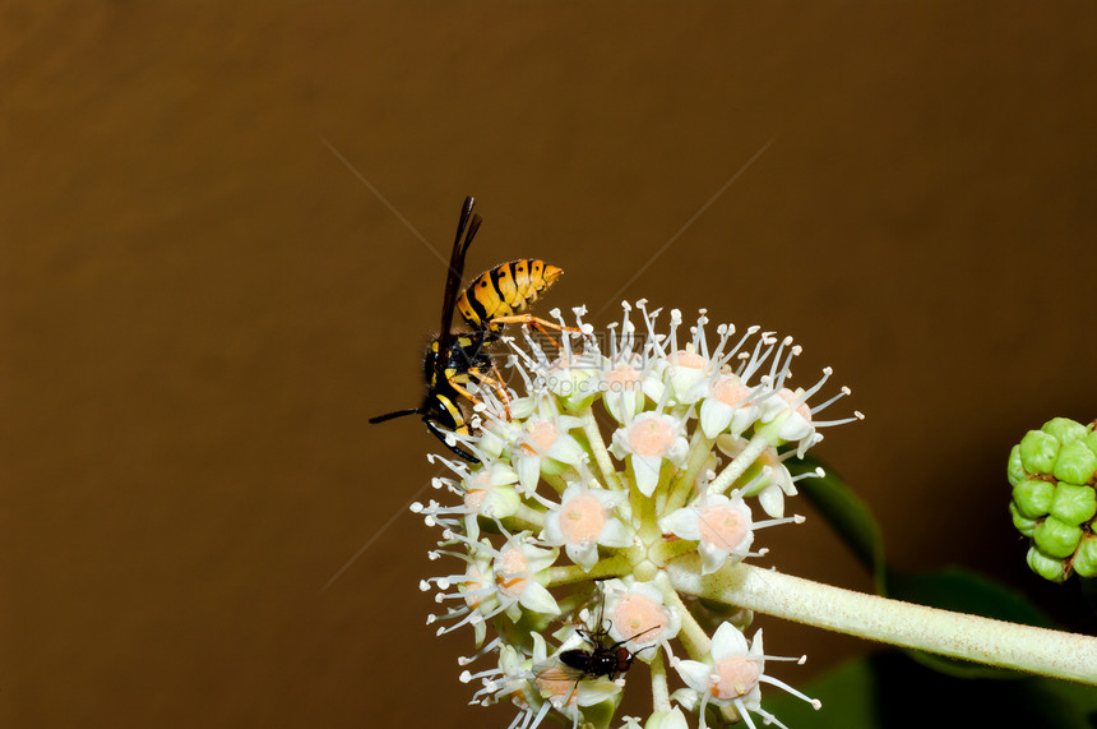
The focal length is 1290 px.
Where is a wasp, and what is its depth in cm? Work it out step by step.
Position in the image: (485, 330)
Endpoints: (434, 434), (503, 263)
Size in pixels = sqrt((503 - 434)^2 + (434 - 263)^2) = 184 px
Actual size: about 1.3 cm
Distance = focal length * actual size / size in pixels = 1290 * 1.3 / 184 = 9.1 cm
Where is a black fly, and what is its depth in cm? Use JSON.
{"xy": [592, 658], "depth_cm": 7.6}
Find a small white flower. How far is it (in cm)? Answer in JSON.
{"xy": [714, 529], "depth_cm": 7.3}
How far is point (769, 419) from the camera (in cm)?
7.9
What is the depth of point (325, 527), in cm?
14.1
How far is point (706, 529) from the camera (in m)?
0.073
